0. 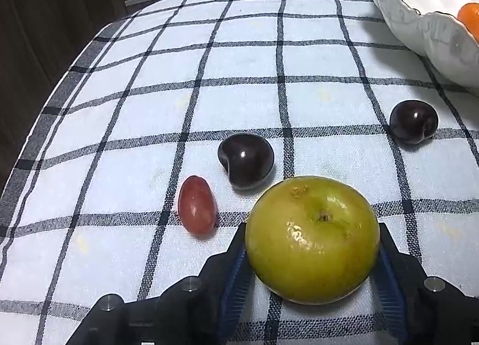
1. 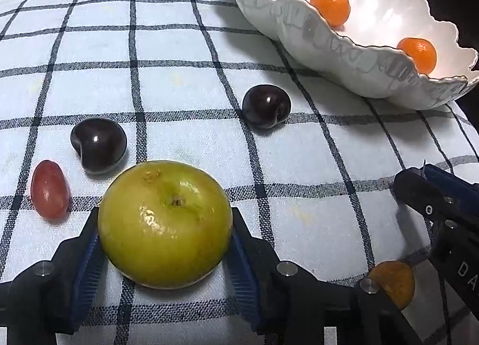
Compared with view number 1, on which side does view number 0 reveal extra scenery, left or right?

Left.

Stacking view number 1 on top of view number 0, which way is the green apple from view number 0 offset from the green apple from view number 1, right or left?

Right.

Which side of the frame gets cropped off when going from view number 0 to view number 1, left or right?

Left.

